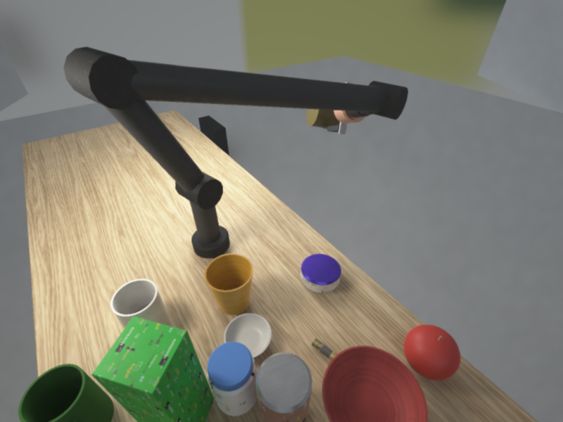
camera range gap the bowl near [249, 333] over the can near [283, 388]: 16.9 centimetres.
est. distance the can near [283, 388] to the cup near [228, 278]: 26.8 centimetres.
distance from camera to the cup near [228, 278]: 60.6 centimetres.
the battery near [324, 349] camera range: 51.4 centimetres.
3D dist the bowl near [249, 333] to the battery near [324, 349]: 13.8 centimetres.
point [225, 238] distance from point [154, 389]: 42.0 centimetres.
depth offset point [520, 381] relative to point [215, 284]: 66.3 centimetres.
